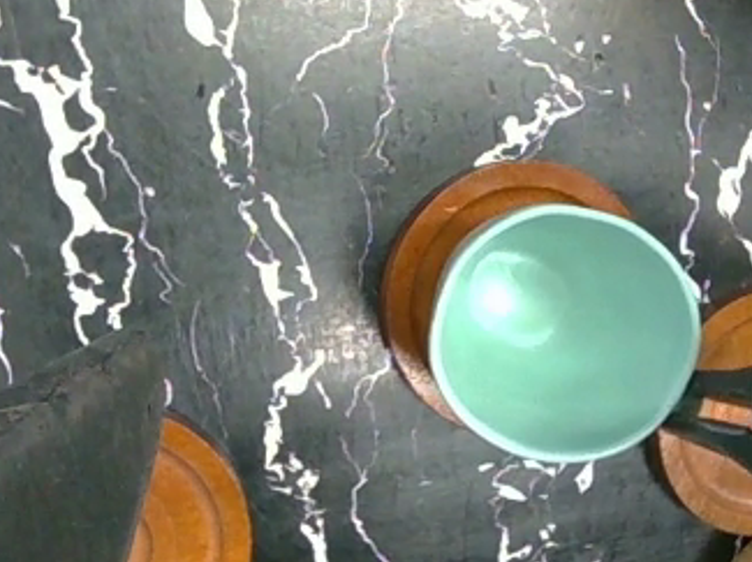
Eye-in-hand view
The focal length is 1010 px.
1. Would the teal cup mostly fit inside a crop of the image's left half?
no
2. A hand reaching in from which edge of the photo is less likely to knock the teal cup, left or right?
left
